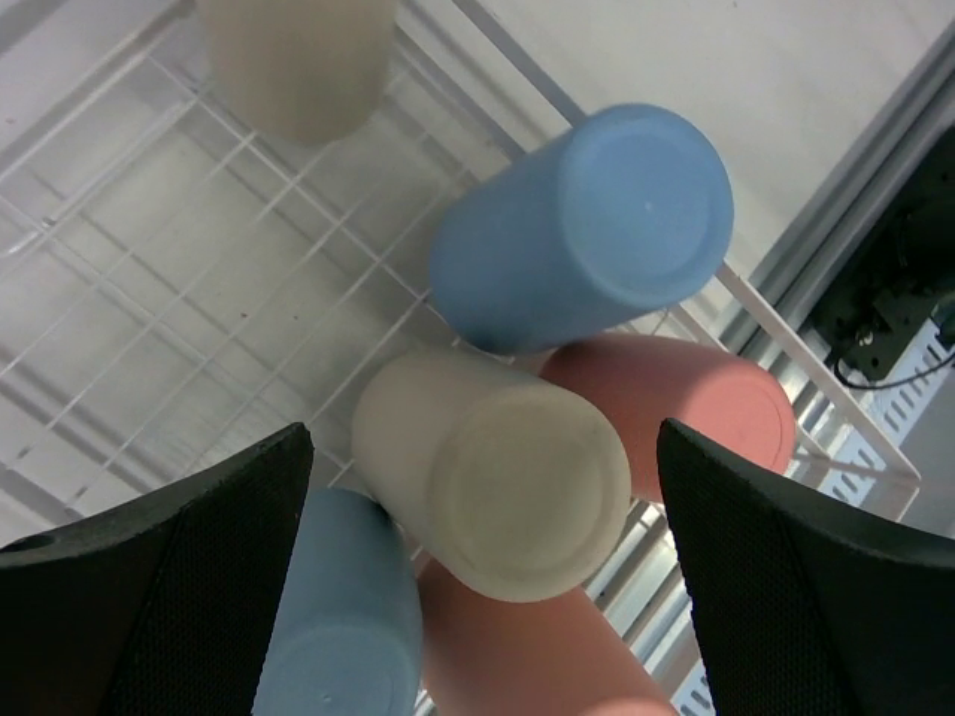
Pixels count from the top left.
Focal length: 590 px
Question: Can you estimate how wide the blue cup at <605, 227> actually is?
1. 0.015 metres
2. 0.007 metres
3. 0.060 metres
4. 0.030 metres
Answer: 3

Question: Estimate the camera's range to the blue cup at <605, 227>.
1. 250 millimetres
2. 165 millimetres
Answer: 2

